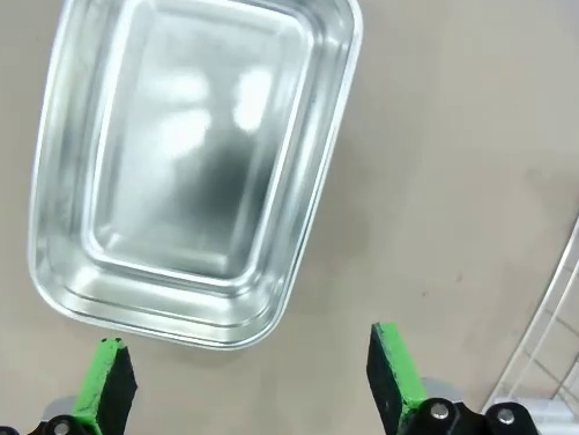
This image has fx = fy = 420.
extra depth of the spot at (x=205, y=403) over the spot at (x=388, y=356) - 15.1 cm
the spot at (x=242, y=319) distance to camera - 25.0 cm
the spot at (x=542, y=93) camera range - 23.5 cm
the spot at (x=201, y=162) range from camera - 22.7 cm
